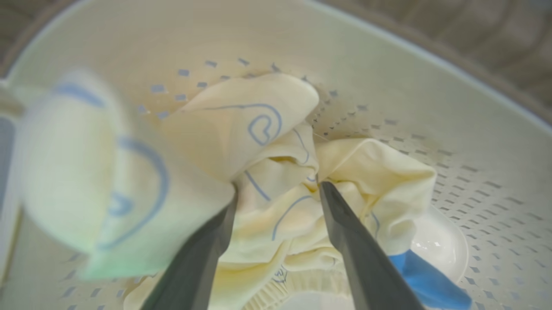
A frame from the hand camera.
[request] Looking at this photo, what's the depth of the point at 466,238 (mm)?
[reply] 190 millimetres.
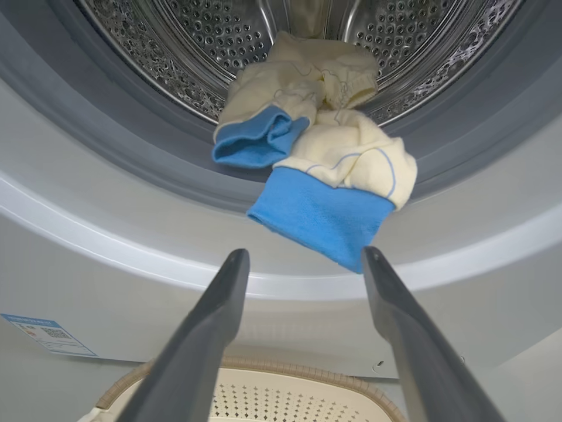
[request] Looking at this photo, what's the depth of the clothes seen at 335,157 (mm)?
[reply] 175 millimetres.
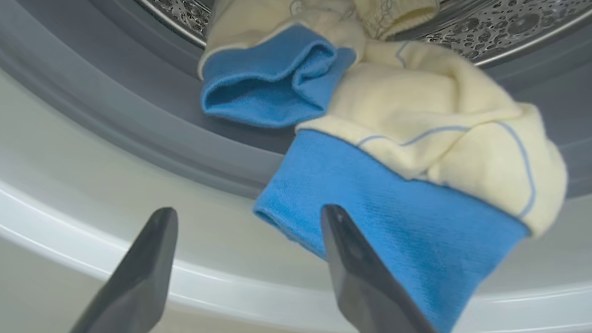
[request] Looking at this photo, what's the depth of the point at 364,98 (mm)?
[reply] 154 millimetres.
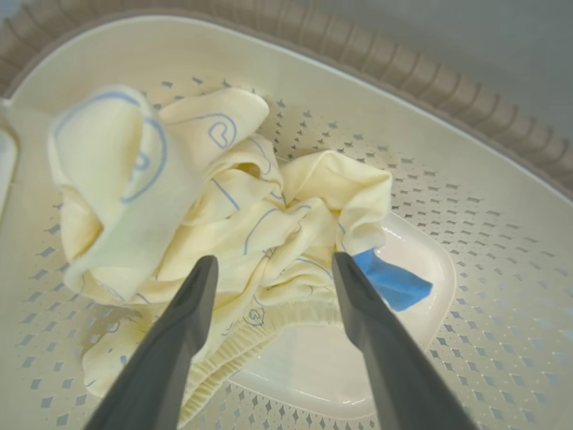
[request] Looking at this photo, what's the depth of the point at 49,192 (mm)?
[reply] 123 millimetres.
